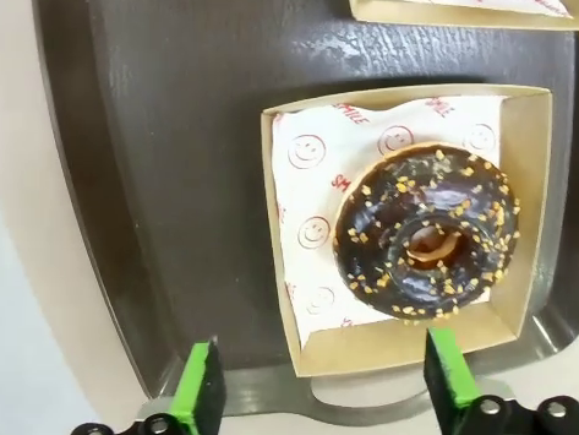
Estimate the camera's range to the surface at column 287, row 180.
21.2 centimetres
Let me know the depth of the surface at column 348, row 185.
21.5 centimetres
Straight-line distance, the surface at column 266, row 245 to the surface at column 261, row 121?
6.7 centimetres
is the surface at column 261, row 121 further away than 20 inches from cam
no
